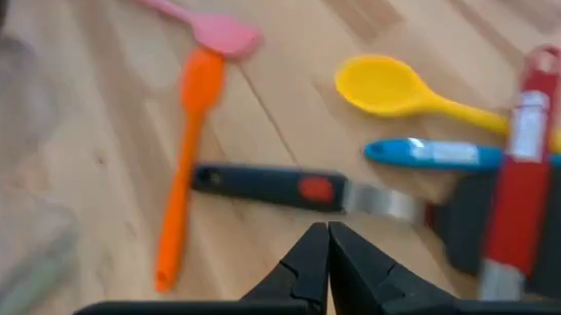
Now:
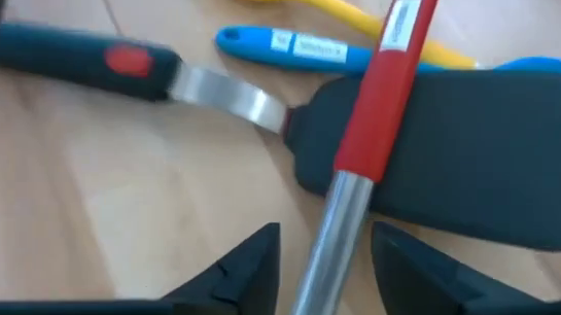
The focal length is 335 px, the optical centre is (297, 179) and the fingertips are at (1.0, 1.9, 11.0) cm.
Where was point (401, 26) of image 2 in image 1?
[530, 137]
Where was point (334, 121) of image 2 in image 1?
[475, 216]
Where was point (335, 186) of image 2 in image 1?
[487, 272]
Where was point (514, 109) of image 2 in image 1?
out of view
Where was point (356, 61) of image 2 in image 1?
[487, 159]
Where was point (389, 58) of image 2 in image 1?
[524, 168]
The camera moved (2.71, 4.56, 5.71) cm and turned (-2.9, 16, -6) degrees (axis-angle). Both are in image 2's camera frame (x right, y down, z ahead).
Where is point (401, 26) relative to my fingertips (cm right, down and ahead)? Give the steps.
Match in image 1: (530, 137)
Lens distortion: small
Corrected for the turn = (530, 137) rotated by (2.9, -16, 6) degrees = (415, 143)
Shift in y = 143 - 26 = 117 px
Pixels from centre = 143 - 179 = -36 px
Depth = (focal length · move down - pixels from centre · move ahead) / shift = (335 · 4.56 - (-36) · 5.71) / 117 = (1527.6 - (-205.56)) / 117 = 1733.16 / 117 = 14.8 cm
Right of the camera = (x - centre x) · depth / focal length = (401 - 297) · 14.8 / 335 = 4.6 cm
Down from the camera = (y - centre y) · depth / focal length = (26 - 179) · 14.8 / 335 = -6.8 cm
From the fingertips = (right, down, depth) - fingertips = (4.6, -6.8, 14.8) - (1.0, 1.9, 11.0) = (3.6, -8.7, 3.8) cm
Between the fingers? no
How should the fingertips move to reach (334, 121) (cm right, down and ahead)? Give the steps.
Match in image 1: (475, 216)
Lens distortion: small
Corrected for the turn = (475, 216) rotated by (2.9, -16, 6) degrees = (364, 208)
Shift in y = 208 - 121 = 87 px
Pixels from centre = 208 - 179 = 29 px
Depth = (focal length · move down - pixels from centre · move ahead) / shift = (335 · 4.56 - 29 · 5.71) / 87 = (1527.6 - 165.59) / 87 = 1362.01 / 87 = 15.7 cm
Right of the camera = (x - centre x) · depth / focal length = (334 - 297) · 15.7 / 335 = 1.7 cm
Down from the camera = (y - centre y) · depth / focal length = (121 - 179) · 15.7 / 335 = -2.7 cm
From the fingertips = (right, down, depth) - fingertips = (1.7, -2.7, 15.7) - (1.0, 1.9, 11.0) = (0.7, -4.6, 4.7) cm
Between the fingers? no
